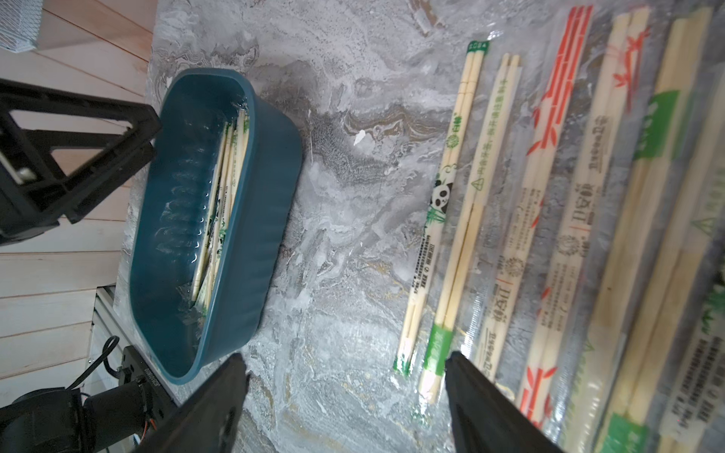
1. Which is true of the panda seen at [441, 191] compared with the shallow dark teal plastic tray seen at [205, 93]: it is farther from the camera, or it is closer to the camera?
Closer.
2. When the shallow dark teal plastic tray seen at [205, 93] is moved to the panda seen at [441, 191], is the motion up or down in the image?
Down.
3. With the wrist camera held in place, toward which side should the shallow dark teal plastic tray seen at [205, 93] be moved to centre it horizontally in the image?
Right.
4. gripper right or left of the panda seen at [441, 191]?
Left.
